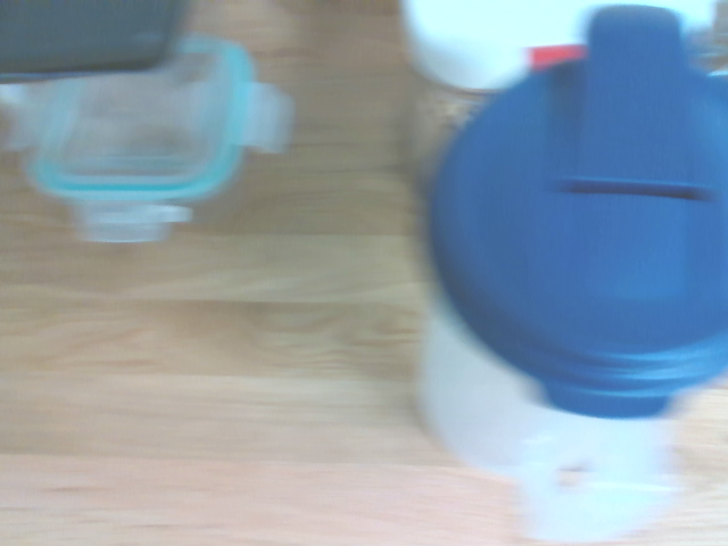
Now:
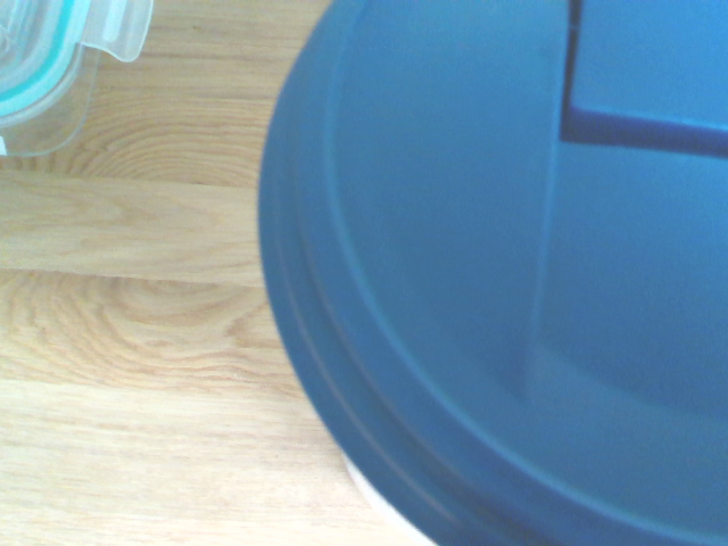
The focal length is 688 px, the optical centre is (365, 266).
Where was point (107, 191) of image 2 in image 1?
[250, 242]
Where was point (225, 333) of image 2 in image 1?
[335, 337]
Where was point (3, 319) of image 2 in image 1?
[185, 331]
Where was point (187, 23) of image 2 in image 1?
[300, 122]
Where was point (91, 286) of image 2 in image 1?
[243, 307]
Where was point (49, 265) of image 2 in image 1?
[214, 294]
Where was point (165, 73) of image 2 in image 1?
[286, 158]
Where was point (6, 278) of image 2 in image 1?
[185, 303]
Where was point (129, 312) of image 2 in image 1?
[269, 325]
